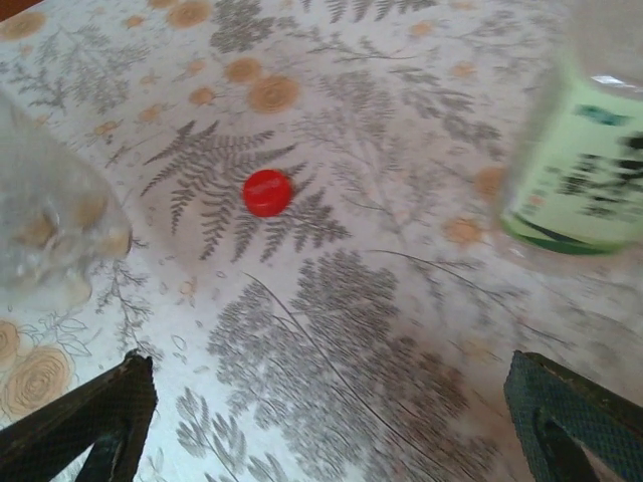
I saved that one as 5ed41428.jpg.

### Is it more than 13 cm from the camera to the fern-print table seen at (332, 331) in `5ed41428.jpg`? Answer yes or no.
yes

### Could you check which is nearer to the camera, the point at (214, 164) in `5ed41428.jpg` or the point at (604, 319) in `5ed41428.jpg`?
the point at (604, 319) in `5ed41428.jpg`

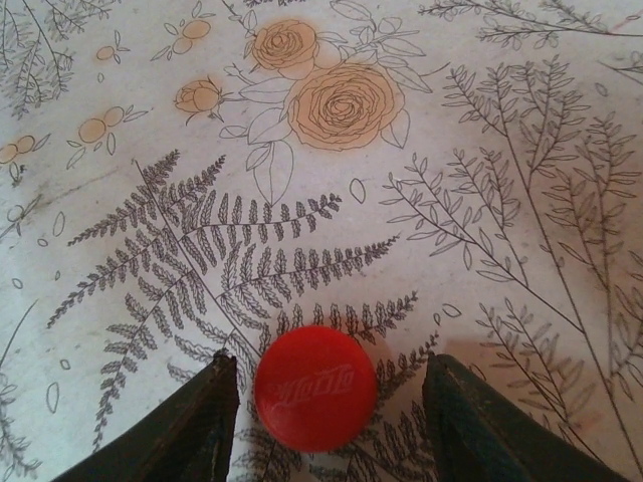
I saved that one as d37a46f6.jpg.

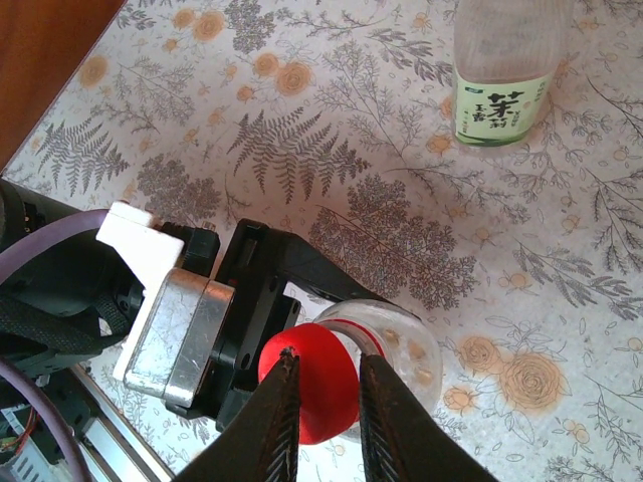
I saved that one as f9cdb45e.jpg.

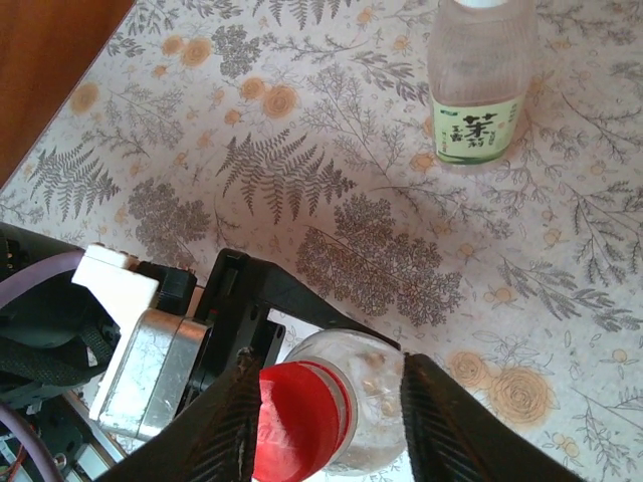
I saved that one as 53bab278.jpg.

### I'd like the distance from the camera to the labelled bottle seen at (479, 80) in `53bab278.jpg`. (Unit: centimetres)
22.8 cm

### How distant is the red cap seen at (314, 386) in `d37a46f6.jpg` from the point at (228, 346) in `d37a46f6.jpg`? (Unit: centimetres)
3.2 cm

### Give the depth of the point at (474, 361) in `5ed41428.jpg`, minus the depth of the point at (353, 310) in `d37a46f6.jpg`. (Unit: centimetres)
8.1 cm

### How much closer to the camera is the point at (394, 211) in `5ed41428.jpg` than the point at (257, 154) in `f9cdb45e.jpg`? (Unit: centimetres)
17.7 cm

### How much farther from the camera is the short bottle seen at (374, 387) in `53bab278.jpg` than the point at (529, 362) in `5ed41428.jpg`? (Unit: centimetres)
6.6 cm

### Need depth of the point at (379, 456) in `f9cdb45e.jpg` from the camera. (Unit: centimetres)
7.5 cm

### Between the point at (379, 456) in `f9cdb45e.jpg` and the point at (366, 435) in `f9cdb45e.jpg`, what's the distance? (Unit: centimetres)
1.2 cm

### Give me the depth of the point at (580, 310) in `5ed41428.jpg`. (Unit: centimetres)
19.6 cm

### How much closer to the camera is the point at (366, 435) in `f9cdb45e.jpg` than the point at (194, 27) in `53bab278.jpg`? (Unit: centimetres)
41.0 cm

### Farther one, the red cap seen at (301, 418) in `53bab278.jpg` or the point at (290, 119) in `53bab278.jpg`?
the point at (290, 119) in `53bab278.jpg`

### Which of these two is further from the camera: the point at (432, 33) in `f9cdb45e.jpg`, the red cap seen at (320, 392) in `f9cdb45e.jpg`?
the point at (432, 33) in `f9cdb45e.jpg`

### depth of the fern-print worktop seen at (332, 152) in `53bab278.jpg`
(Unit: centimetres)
39.7 cm

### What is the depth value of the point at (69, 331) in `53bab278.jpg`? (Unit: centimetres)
20.2 cm

